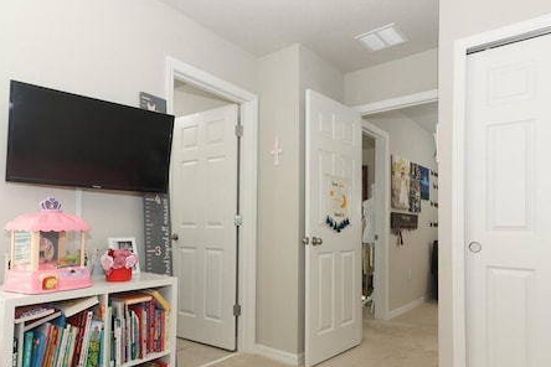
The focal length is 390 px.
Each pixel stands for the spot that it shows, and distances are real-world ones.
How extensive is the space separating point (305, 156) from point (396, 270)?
2409mm

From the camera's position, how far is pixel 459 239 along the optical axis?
2265 millimetres

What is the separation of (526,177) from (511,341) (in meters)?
0.90

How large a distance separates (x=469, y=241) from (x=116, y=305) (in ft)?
6.49

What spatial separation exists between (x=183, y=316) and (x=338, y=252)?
1565mm

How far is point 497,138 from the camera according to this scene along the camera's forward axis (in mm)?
2262

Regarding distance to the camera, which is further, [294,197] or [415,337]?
[415,337]

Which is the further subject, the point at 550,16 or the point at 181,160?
the point at 181,160

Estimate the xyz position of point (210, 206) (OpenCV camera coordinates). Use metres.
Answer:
(-0.58, 0.21, 3.46)

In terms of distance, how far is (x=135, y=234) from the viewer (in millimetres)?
2370

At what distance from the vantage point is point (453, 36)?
243 cm

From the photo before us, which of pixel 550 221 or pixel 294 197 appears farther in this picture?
pixel 294 197

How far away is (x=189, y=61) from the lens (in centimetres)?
283

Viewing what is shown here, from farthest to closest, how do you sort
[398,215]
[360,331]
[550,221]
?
[398,215], [360,331], [550,221]

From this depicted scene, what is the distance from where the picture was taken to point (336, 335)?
316 cm

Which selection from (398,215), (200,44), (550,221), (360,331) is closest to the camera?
(550,221)

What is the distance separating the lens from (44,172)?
6.22 ft

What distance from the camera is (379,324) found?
420 cm

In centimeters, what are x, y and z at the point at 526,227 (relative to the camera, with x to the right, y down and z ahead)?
(137, 24, 213)

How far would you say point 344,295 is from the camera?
3.28 meters

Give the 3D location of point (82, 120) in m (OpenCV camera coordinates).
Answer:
(-0.99, -0.31, 2.03)

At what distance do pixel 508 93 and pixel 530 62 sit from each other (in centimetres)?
18

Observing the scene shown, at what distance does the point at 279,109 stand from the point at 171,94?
37.4 inches
